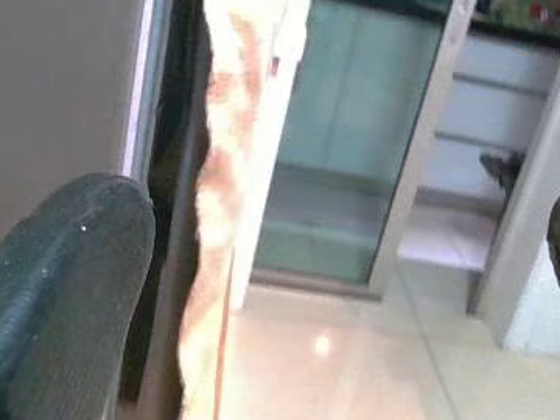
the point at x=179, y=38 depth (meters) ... 0.22
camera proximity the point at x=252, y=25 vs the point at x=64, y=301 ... point at x=64, y=301
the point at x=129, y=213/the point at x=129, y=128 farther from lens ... point at x=129, y=128
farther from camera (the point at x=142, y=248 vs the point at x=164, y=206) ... point at x=164, y=206
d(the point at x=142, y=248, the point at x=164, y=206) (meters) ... 0.15
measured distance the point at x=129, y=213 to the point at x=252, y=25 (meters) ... 0.15
